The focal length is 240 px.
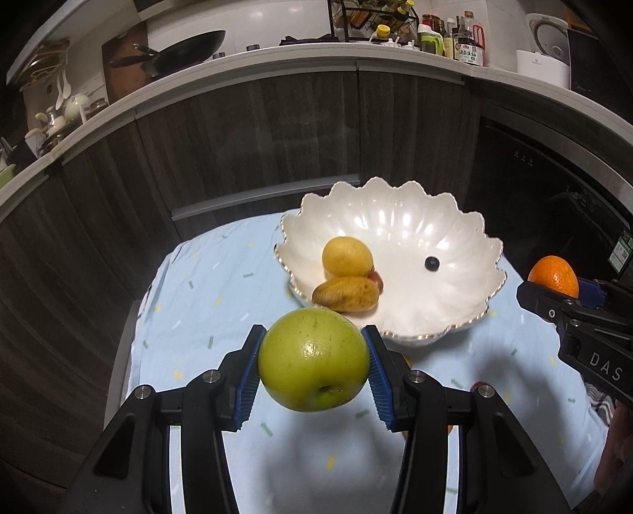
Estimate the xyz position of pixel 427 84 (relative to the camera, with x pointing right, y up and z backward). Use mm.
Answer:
(318, 518, -480)

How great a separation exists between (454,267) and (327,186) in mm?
472

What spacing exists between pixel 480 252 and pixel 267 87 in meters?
0.565

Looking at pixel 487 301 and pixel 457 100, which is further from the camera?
pixel 457 100

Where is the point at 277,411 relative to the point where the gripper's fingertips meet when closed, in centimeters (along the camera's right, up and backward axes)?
(-3.4, -10.0, -7.1)

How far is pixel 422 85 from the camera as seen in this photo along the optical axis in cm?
48.4

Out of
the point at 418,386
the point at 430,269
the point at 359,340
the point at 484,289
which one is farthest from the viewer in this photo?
the point at 430,269

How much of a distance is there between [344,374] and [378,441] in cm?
15.3

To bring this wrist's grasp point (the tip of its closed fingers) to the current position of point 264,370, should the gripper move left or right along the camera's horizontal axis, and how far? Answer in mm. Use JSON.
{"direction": "left", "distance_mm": 18}

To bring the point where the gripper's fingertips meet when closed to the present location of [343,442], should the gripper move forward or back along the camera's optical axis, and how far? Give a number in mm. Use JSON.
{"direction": "forward", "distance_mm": 45}

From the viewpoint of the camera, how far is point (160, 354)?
0.242m

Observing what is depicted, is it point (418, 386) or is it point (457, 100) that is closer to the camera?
point (418, 386)

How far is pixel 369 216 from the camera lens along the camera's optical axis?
0.375m

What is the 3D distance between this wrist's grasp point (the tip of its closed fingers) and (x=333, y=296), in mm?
109

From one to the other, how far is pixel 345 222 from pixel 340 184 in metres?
0.062

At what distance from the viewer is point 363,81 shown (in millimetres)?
475

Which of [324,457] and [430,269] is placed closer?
[324,457]

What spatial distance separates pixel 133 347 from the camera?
0.805ft

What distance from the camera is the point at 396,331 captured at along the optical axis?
0.241 meters

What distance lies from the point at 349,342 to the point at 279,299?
0.723ft

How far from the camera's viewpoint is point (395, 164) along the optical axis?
657 mm

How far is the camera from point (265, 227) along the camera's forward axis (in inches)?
16.27

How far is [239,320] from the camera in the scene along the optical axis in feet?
0.921

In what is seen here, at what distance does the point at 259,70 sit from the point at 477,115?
64.6 cm

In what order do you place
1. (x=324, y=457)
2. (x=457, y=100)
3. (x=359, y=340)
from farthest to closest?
(x=457, y=100), (x=324, y=457), (x=359, y=340)

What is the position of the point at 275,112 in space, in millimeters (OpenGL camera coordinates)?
(-93, 389, -508)

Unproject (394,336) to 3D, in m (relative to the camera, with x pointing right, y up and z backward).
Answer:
(0.068, -0.056, -0.191)
